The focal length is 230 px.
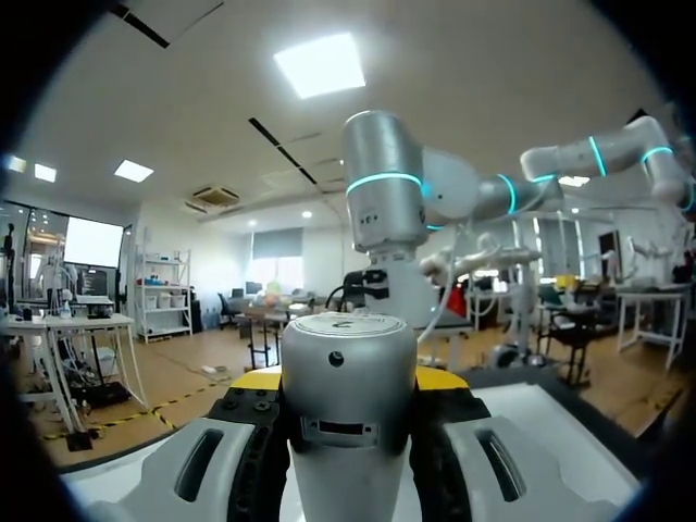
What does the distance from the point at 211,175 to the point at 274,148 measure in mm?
1201

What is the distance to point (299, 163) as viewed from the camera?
2.82 metres

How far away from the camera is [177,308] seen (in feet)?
11.22

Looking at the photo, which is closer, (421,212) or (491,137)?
(421,212)

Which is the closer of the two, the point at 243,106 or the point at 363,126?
the point at 363,126

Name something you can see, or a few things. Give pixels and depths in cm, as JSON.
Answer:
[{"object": "probe", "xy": [348, 402], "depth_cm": 6.7}]

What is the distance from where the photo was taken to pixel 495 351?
181.2 cm

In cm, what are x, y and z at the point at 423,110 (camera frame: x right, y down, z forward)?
(68.8, -155.8, 179.5)

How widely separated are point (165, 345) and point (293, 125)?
12.277 ft

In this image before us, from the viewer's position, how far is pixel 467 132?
2.03 meters

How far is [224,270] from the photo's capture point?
16.823 ft

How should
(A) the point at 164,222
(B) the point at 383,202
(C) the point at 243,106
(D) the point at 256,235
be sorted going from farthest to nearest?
(D) the point at 256,235
(A) the point at 164,222
(C) the point at 243,106
(B) the point at 383,202

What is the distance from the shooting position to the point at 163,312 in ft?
11.03

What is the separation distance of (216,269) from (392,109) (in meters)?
5.05

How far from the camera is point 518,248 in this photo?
4.842 feet

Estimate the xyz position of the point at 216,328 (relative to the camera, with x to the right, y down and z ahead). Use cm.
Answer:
(-318.1, 140.0, 457.5)

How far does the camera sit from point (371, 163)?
0.839 feet

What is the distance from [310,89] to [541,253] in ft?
7.59
